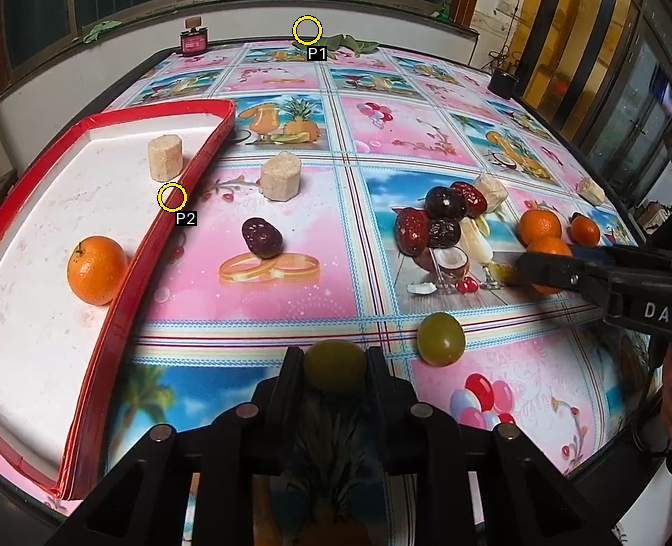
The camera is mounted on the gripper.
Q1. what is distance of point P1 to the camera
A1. 95.4 centimeters

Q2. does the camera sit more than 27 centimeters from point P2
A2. nope

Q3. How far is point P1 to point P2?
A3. 131.6 centimeters

